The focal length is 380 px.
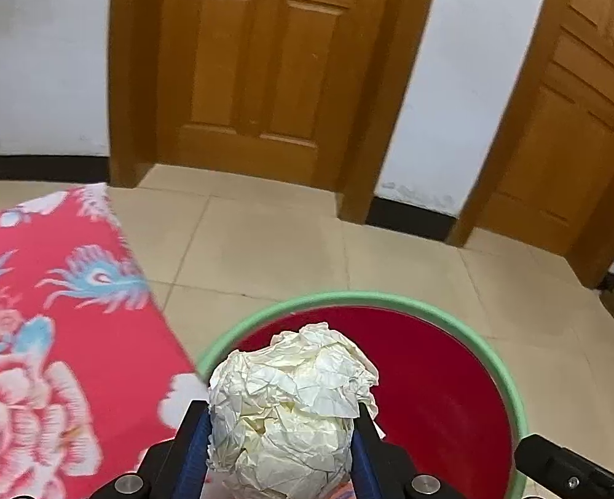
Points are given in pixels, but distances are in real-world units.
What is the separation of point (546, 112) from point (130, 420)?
1700mm

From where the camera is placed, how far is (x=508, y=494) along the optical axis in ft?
0.62

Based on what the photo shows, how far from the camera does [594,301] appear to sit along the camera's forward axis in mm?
1493

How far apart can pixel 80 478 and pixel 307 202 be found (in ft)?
4.52

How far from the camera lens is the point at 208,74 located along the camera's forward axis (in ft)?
4.28

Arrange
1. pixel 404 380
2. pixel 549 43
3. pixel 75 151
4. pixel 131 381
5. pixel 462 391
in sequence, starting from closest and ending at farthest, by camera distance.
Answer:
pixel 131 381 < pixel 462 391 < pixel 404 380 < pixel 549 43 < pixel 75 151

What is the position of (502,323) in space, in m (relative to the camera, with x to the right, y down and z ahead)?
(0.683, 0.230, 1.178)

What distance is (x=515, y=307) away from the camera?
1262 millimetres

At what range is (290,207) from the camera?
142.5 centimetres

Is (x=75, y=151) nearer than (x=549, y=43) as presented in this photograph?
No

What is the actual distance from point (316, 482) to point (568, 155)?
1.82 metres

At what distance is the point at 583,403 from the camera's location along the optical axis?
38.10 inches

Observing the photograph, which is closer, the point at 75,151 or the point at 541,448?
the point at 541,448

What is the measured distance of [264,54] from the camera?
49.66 inches

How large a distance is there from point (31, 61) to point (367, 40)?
1222 millimetres

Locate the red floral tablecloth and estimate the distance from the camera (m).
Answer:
(2,458), 0.123 m

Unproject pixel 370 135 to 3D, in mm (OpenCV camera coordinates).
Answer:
(215, -386, 1228)

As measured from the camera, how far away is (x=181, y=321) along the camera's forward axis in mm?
908

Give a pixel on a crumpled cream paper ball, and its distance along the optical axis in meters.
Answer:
[290,416], 0.091 meters
